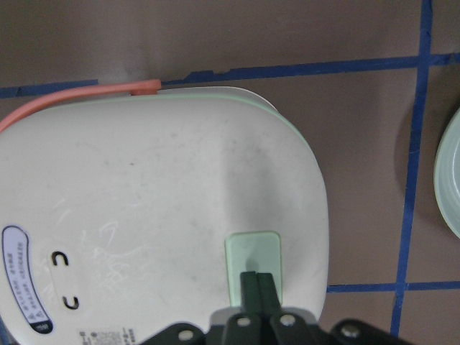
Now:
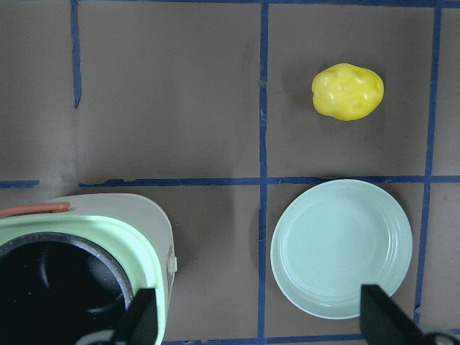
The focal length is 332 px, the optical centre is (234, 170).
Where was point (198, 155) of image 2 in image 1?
[324, 25]
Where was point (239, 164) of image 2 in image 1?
[387, 35]
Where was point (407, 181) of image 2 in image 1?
out of view
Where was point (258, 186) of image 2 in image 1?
[414, 70]
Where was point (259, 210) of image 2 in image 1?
[413, 108]
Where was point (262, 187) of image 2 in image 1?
[421, 71]
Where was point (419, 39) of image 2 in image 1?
out of view
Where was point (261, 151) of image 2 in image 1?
[423, 11]
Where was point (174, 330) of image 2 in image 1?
hidden
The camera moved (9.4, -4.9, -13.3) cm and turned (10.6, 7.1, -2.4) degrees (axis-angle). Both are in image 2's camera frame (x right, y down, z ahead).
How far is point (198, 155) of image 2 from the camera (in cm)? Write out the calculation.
Same point in image 1: (324, 25)
Lens distortion: small
Without the rotation = (324, 25) rotated by (-10.6, -7.1, 2.4) degrees = (281, 99)
Disparity in x = 281 - 198 = 83 px
Pixels from centre = 281 - 234 = 47 px
Depth = (focal length * move right - pixels from centre * move ahead) / disparity = (332 * 9.4 - 47 * (-13.3)) / 83 = (3120.8 - (-625.1)) / 83 = 3745.9 / 83 = 45.1 cm
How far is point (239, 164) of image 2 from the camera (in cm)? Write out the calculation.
Same point in image 1: (387, 35)
Lens distortion: small
Without the rotation = (387, 35) rotated by (-10.6, -7.1, 2.4) degrees = (337, 112)
Disparity in x = 337 - 239 = 98 px
Pixels from centre = 337 - 234 = 103 px
Depth = (focal length * move right - pixels from centre * move ahead) / disparity = (332 * 9.4 - 103 * (-13.3)) / 98 = (3120.8 - (-1369.9)) / 98 = 4490.7 / 98 = 45.8 cm
